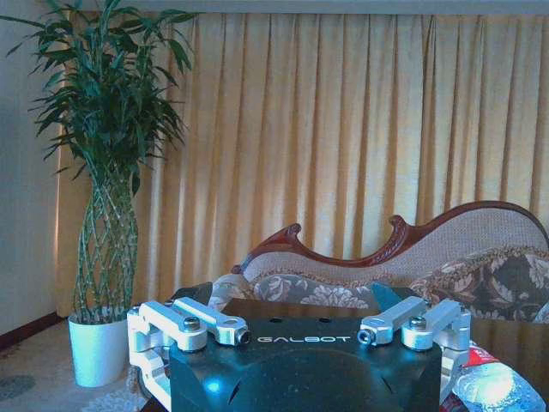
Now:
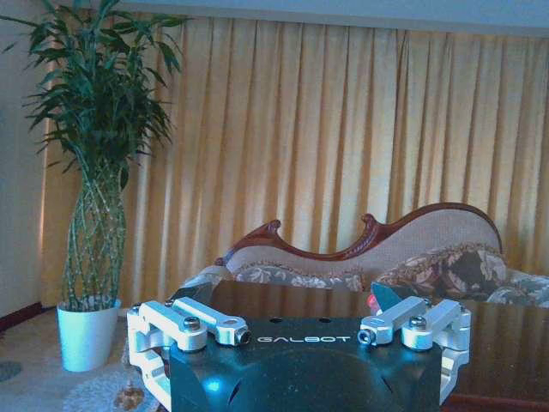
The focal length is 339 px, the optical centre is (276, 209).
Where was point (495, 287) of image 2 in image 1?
[548, 297]
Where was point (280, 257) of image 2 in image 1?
[300, 264]
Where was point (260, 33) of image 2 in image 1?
[275, 26]
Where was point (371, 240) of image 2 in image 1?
[401, 244]
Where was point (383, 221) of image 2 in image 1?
[413, 222]
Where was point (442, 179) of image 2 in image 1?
[476, 176]
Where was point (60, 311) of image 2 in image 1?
[71, 323]
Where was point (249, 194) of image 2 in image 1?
[266, 196]
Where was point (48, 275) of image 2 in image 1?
[63, 284]
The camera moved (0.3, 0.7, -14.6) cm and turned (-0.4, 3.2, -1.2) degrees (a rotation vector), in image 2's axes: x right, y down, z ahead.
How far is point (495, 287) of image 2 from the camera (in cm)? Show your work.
In image 1: (548, 297)
Lens distortion: small
With the camera's turn undone = (548, 297) rotated by (0.4, -3.2, 1.2) degrees = (516, 296)
Shift in x = 516 - 495 = 21 px
Pixels from centre = 516 - 276 = 240 px
Depth = (focal length * move right - pixels from centre * move ahead) / shift = (339 * 0.3 - 240 * (-14.6)) / 21 = (101.7 - (-3504)) / 21 = 3605.7 / 21 = 171.7 cm
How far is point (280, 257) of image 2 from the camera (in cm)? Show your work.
In image 1: (300, 264)
Lens distortion: small
With the camera's turn undone = (300, 264) rotated by (0.4, -3.2, 1.2) degrees = (280, 262)
Shift in y = 262 - 257 = 5 px, too small to triangulate
Estimated depth ~ 197.8 cm
